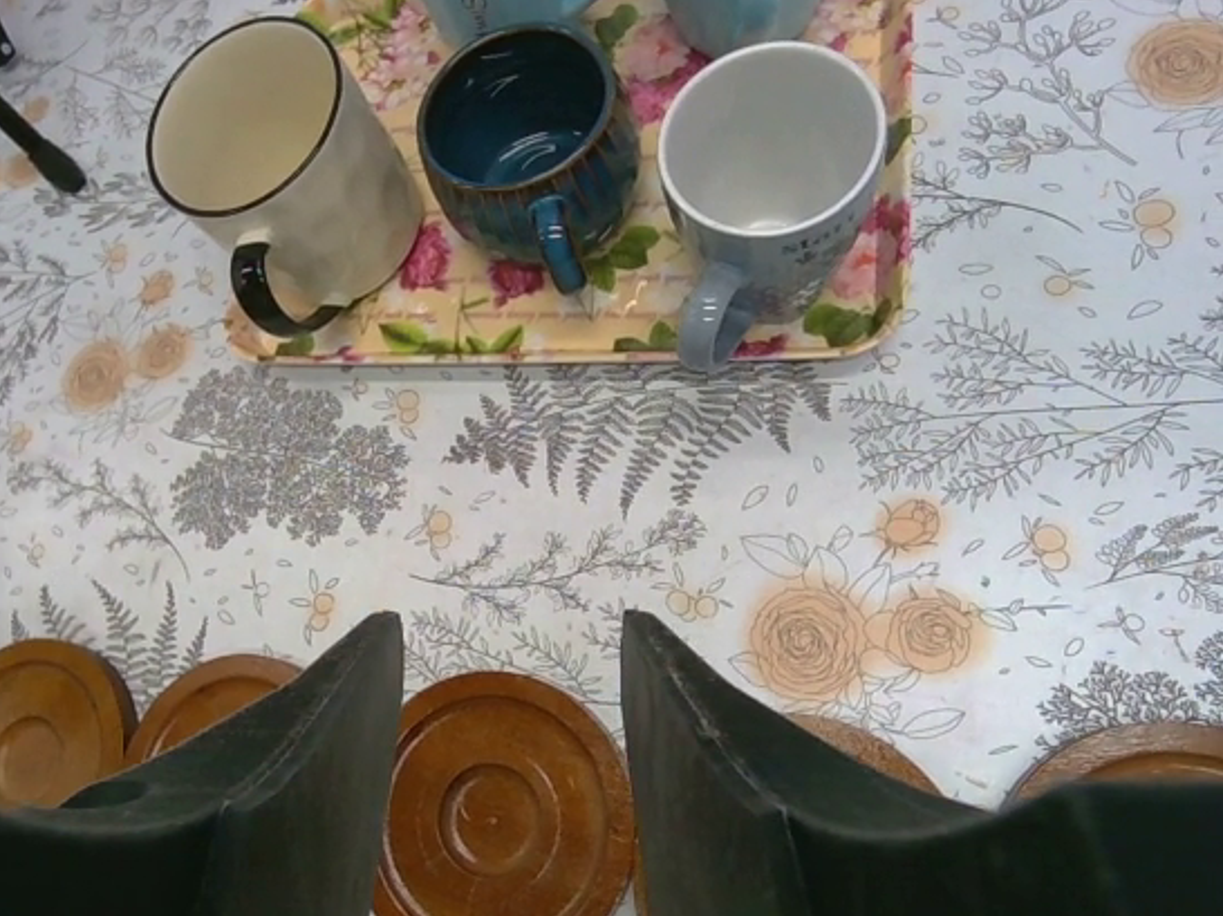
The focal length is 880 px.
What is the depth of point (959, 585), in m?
0.31
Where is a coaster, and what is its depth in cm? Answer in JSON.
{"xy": [505, 865], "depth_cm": 32.1}
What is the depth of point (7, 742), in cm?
39.8
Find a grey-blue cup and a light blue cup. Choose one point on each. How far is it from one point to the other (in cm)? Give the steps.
Grey-blue cup: pixel (773, 142), depth ≈ 29.2 cm
Light blue cup: pixel (738, 14), depth ≈ 33.0 cm
Difference across the image ≈ 6.5 cm
Depth difference = 33.0 - 29.2 = 3.8 cm
Distance = √(difference across the image² + depth difference²) = √(6.5² + 3.8²) = 7.5 cm
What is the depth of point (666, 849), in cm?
10.4
